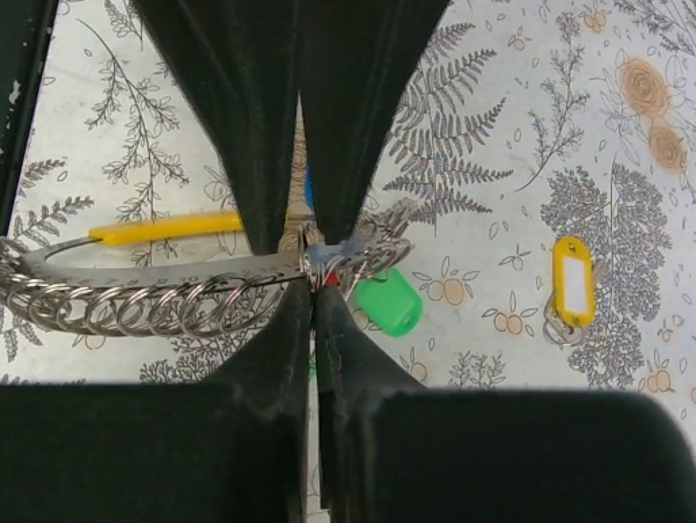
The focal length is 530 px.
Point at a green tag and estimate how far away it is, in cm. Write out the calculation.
Position in the image: (386, 296)
Opposite edges: (371, 318), (409, 285)
Apparent span = sqrt((409 - 371)^2 + (318 - 285)^2) = 50 px
Actual span: about 2.2 cm
Depth = focal length * actual span / apparent span = 530 * 2.2 / 50 = 23.3 cm
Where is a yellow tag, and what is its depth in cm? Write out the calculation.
Position in the image: (573, 262)
Opposite edges: (571, 237), (576, 326)
Apparent span = sqrt((576 - 571)^2 + (326 - 237)^2) = 89 px
Actual span: about 4.8 cm
Depth = focal length * actual span / apparent span = 530 * 4.8 / 89 = 28.6 cm
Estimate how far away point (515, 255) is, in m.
0.271
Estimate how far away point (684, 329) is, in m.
0.293
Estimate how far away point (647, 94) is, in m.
0.329
